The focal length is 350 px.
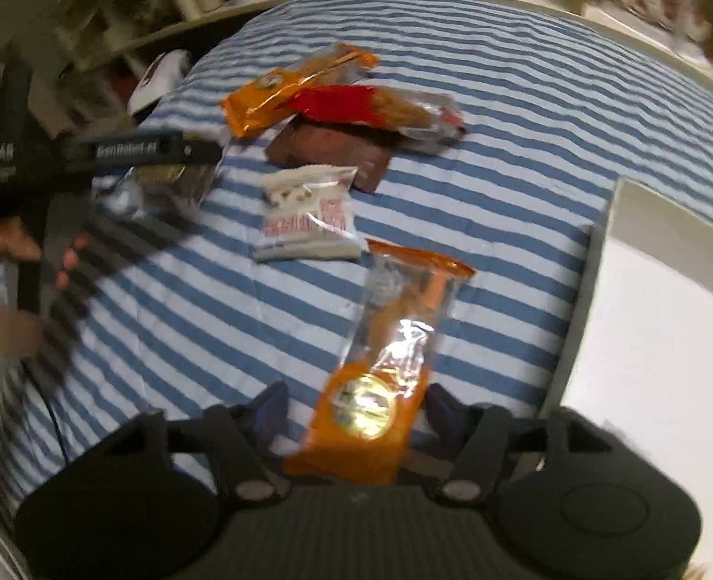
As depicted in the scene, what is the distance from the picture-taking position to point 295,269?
20.8 cm

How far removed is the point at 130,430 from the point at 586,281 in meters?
0.203

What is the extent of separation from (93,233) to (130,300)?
0.099 meters

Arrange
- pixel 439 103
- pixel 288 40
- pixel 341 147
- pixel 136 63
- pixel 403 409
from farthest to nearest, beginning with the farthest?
pixel 136 63
pixel 288 40
pixel 341 147
pixel 439 103
pixel 403 409

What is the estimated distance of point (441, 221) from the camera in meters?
0.204

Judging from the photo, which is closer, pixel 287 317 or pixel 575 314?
pixel 575 314

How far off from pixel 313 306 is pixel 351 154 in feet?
0.342

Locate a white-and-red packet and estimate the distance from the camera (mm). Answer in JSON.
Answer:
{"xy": [307, 215], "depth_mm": 198}

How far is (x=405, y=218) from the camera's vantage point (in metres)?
0.208

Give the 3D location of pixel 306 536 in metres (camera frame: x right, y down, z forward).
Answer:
(-0.008, 0.038, 0.044)

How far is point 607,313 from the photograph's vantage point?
0.165 metres

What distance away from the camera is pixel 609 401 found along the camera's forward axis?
14.6 cm

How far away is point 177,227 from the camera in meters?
0.237

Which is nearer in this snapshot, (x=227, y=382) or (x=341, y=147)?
(x=227, y=382)

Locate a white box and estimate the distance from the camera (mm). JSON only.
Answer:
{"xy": [589, 319], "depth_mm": 125}

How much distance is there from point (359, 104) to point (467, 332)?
0.517 ft

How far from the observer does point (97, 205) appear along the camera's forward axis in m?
0.262

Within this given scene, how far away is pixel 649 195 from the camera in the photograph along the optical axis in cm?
13.8

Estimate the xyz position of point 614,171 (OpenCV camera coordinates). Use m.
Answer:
(0.184, -0.088, 0.191)

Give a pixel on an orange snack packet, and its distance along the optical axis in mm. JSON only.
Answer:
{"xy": [382, 366], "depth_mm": 131}
